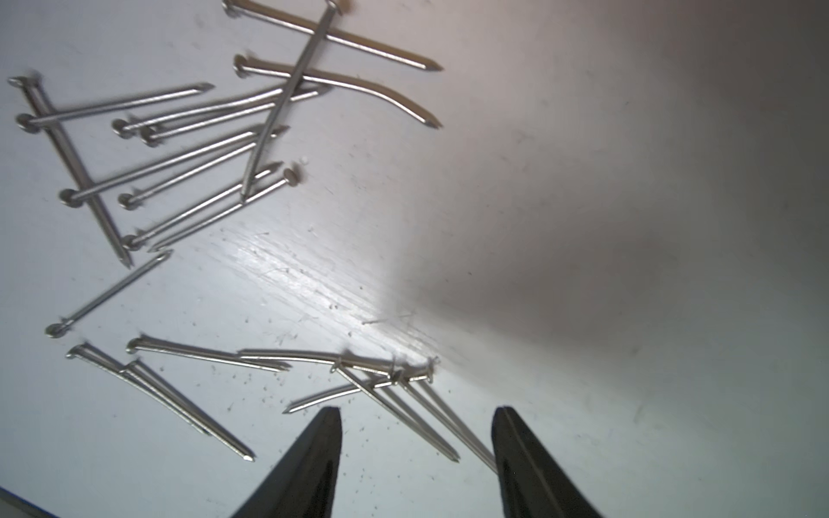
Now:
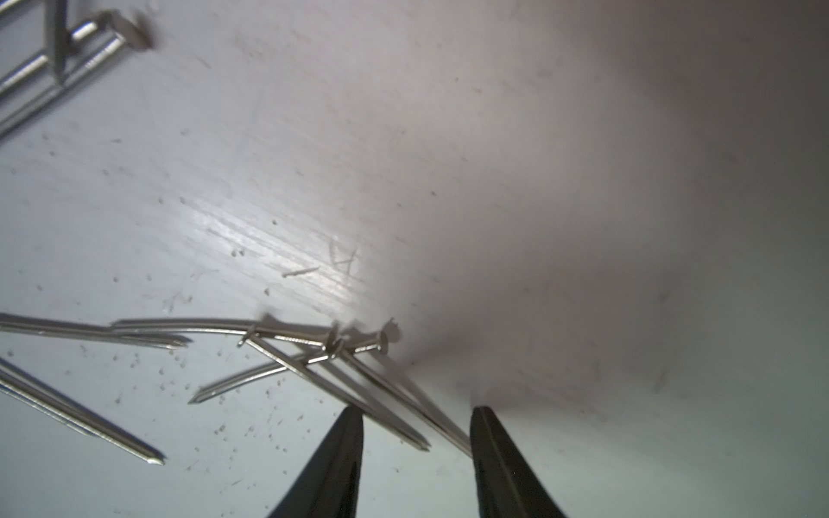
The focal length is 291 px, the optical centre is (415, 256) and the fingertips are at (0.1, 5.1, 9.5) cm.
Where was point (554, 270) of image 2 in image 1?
[553, 327]
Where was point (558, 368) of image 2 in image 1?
[559, 400]
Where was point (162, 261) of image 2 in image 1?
[281, 310]
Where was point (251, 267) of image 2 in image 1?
[340, 317]
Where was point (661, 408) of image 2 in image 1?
[642, 437]
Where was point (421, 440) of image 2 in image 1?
[453, 453]
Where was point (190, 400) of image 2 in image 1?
[283, 411]
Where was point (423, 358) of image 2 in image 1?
[457, 388]
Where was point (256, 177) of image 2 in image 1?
[353, 259]
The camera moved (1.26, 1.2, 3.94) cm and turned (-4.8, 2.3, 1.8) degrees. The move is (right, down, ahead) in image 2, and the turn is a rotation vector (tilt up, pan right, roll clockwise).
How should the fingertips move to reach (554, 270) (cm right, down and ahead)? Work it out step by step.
Same point in image 1: (553, 327)
Lens distortion: small, but non-square pixels can throw off triangulation
Depth by eye ≈ 8.6 cm
Right of the camera = (x - centre x) * depth / focal length = (554 - 415) * 8.6 / 291 = 4.1 cm
Down from the camera = (y - centre y) * depth / focal length = (270 - 256) * 8.6 / 291 = 0.4 cm
From the fingertips = (right, down, depth) - fingertips = (4.1, 0.4, 8.6) - (0.1, 5.1, 9.5) = (4.0, -4.7, -0.9) cm
Between the fingers? no
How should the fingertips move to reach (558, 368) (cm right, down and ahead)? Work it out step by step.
Same point in image 1: (559, 400)
Lens distortion: small
With the camera's turn undone = (559, 400) rotated by (4.8, -2.3, -1.8) degrees = (544, 364)
Disparity in x = 544 - 558 = -14 px
Pixels from centre = 544 - 415 = 129 px
Depth = (focal length * move right - pixels from centre * move ahead) / disparity = (291 * 1.26 - 129 * 3.94) / (-14) = (366.66 - 508.26) / (-14) = -141.6 / (-14) = 10.1 cm
Right of the camera ≈ 5.0 cm
Down from the camera ≈ 3.6 cm
From the fingertips = (right, down, depth) - fingertips = (5.0, 3.6, 10.1) - (0.1, 5.1, 9.5) = (4.9, -1.5, 0.6) cm
Between the fingers? maybe
